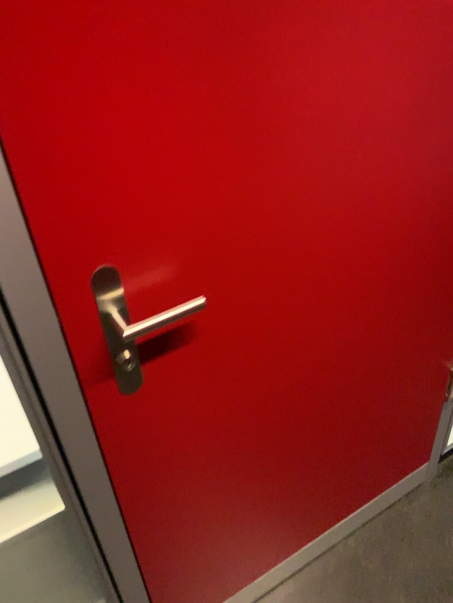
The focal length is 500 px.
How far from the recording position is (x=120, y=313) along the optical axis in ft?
2.37

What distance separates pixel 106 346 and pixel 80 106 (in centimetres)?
34

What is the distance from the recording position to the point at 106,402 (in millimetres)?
786

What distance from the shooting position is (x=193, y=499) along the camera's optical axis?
1.03 meters

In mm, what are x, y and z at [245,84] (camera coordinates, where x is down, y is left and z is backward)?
(-279, -26, -661)

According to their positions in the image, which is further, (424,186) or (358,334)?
(358,334)

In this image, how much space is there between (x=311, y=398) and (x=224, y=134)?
2.09ft

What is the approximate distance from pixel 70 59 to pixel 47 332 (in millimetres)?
339

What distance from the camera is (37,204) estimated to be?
23.1 inches

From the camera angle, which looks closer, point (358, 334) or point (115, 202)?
point (115, 202)

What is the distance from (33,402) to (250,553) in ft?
2.69

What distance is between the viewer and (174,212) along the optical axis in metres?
0.69

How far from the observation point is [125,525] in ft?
3.14

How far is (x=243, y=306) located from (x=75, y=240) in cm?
32

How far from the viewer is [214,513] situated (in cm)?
110

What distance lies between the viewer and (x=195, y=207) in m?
0.71

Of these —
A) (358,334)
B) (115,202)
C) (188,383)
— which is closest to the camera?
(115,202)

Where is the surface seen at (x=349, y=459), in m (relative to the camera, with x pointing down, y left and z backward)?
(0.44, -0.33, -1.33)

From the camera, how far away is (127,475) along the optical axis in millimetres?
893

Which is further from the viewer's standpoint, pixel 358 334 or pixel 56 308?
pixel 358 334

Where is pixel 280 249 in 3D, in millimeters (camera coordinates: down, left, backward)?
(-76, -93, -835)

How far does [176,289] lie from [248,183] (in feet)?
0.62

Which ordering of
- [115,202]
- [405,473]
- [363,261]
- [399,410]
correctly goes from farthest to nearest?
[405,473] > [399,410] > [363,261] > [115,202]
